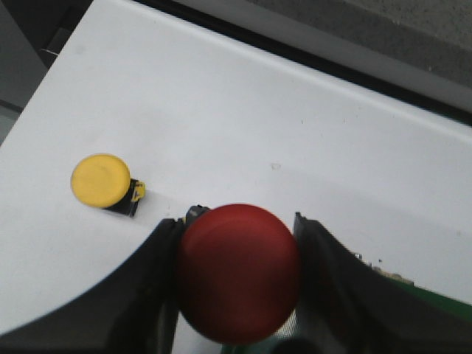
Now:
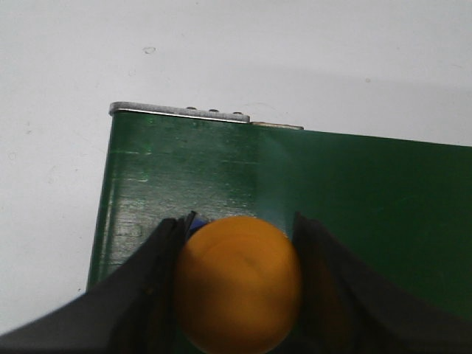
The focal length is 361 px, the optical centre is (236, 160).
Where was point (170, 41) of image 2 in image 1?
[293, 161]
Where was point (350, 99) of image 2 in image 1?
[441, 247]
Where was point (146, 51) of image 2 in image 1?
[272, 166]
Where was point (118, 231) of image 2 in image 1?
hidden
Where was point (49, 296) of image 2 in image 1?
out of view
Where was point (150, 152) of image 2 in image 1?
hidden
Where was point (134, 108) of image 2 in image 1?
hidden
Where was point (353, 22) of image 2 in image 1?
[452, 177]
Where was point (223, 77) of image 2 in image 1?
[332, 201]
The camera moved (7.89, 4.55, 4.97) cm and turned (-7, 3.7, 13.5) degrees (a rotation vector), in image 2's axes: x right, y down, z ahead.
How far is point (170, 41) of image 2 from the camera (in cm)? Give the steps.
Same point in image 1: (293, 161)
Lens distortion: small
With the camera's turn undone = (293, 161) rotated by (7, -3.7, -13.5) degrees = (263, 107)
Parallax in x = 263 − 170 = 93 px
Pixels from centre = 263 − 236 = 27 px
Depth = (focal length × move right − pixels from centre × move ahead) / parallax = (361 × 7.89 − 27 × 4.97) / 93 = (2848.29 − 134.19) / 93 = 2714.1 / 93 = 29.2 cm
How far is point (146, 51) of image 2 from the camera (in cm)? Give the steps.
Same point in image 1: (272, 166)
Lens distortion: small
With the camera's turn undone = (272, 166) rotated by (7, -3.7, -13.5) degrees = (244, 116)
Parallax in x = 244 − 146 = 98 px
Pixels from centre = 244 − 236 = 8 px
Depth = (focal length × move right − pixels from centre × move ahead) / parallax = (361 × 7.89 − 8 × 4.97) / 98 = (2848.29 − 39.76) / 98 = 2808.53 / 98 = 28.7 cm
